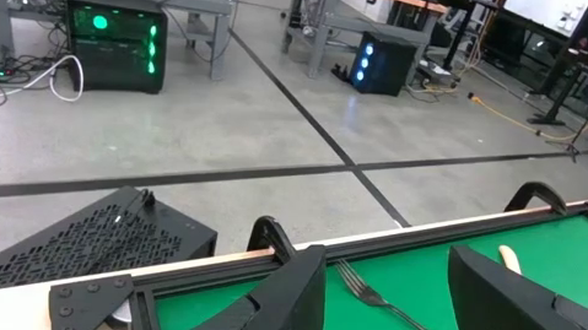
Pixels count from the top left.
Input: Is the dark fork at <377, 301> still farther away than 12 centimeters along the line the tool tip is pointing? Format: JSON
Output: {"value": true}
